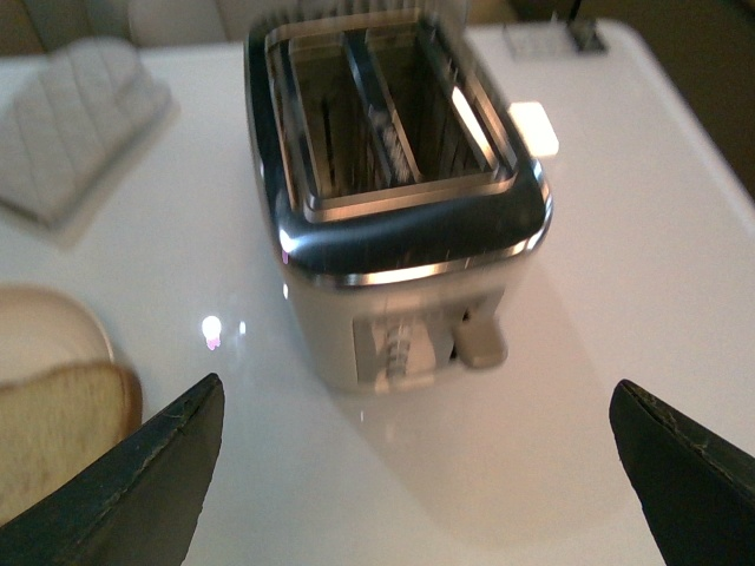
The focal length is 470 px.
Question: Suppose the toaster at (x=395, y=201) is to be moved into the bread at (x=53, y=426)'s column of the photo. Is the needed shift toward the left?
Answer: yes

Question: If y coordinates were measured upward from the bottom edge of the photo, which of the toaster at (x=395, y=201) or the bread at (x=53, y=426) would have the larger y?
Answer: the toaster

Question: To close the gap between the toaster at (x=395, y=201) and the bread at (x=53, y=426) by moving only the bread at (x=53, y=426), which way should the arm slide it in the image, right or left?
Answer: right

